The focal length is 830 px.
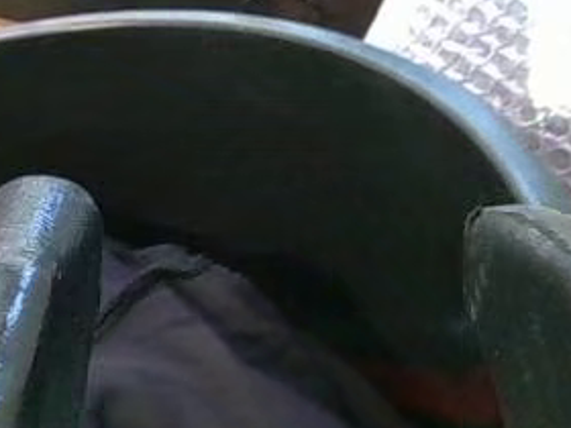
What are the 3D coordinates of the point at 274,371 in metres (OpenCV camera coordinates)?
(-0.003, 0.041, 0.224)

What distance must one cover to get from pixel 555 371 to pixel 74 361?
4.6cm

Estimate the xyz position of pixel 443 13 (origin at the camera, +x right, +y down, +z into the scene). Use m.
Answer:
(0.047, -0.060, 0.251)

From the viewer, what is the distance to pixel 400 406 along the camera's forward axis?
0.243m

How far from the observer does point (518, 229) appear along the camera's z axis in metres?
0.092

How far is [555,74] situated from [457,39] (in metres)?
0.034

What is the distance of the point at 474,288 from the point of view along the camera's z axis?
0.354ft

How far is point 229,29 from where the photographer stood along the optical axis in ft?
0.834

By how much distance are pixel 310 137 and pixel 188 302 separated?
0.062m

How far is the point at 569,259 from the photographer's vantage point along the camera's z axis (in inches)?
3.17

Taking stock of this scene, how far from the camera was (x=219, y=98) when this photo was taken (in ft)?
0.888

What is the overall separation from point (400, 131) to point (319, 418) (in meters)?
0.077

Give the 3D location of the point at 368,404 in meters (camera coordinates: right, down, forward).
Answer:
(0.021, 0.050, 0.228)

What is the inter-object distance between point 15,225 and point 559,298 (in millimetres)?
53

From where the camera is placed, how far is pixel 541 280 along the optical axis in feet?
0.275

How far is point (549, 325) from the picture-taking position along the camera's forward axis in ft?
0.270

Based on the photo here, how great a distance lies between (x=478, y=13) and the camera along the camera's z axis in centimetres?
24.2
